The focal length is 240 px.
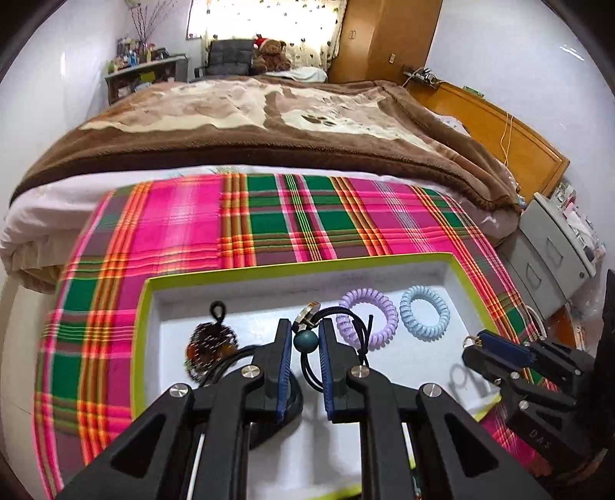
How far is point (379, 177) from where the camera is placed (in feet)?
1.467

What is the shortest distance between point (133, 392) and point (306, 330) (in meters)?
0.107

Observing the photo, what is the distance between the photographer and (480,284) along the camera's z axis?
240mm

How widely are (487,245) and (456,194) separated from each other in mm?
296

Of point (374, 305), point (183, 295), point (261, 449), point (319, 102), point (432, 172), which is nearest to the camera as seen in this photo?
point (261, 449)

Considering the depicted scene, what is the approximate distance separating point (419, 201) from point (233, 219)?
0.273 metres

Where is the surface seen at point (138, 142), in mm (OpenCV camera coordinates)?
(-331, -244, 342)

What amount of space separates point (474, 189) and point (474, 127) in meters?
0.976

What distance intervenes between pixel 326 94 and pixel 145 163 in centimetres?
117.3

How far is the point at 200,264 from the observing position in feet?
0.637

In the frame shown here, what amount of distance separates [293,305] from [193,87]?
145.5cm

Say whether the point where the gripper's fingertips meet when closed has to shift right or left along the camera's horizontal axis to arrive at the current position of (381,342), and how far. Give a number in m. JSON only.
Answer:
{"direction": "right", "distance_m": 0.060}

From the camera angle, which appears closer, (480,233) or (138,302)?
(138,302)

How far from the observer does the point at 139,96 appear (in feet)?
2.264

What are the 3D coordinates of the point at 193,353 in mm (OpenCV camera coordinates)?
(-71, 57, 133)

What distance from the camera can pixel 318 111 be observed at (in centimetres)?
81.6

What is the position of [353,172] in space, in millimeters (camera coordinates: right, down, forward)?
(98, -183, 438)

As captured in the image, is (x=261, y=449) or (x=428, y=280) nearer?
(x=261, y=449)

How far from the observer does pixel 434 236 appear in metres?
0.279

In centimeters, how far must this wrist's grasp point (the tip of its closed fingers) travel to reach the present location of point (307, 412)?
6.0

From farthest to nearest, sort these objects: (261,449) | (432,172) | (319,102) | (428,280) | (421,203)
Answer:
(319,102) → (432,172) → (421,203) → (428,280) → (261,449)

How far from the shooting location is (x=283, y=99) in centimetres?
87.0

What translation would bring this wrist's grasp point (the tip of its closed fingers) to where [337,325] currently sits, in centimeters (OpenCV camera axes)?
(2.6, 1.1, 4.5)

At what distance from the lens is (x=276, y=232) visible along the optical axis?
0.766ft

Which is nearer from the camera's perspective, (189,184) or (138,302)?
(138,302)

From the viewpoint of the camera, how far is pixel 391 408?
0.056 m

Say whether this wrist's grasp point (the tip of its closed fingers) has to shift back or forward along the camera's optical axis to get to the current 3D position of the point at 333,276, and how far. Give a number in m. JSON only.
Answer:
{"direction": "forward", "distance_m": 0.056}
